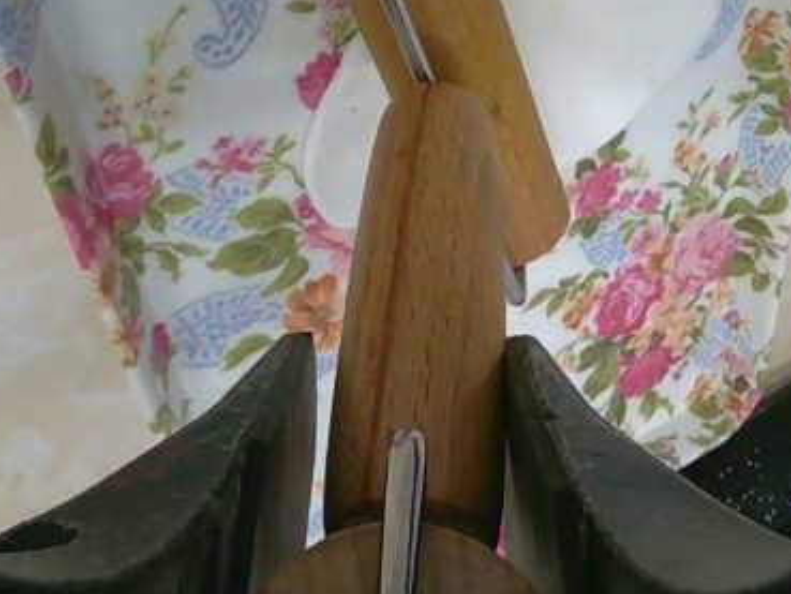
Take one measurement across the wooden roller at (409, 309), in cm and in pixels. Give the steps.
Physical size ~ 2.3 cm
Endpoints: (346, 305), (504, 316)
Size in the image = sqrt((504 - 346)**2 + (316 - 305)**2) = 158 px
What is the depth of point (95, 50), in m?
0.184
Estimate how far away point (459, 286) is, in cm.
13.5
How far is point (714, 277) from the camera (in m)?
0.336
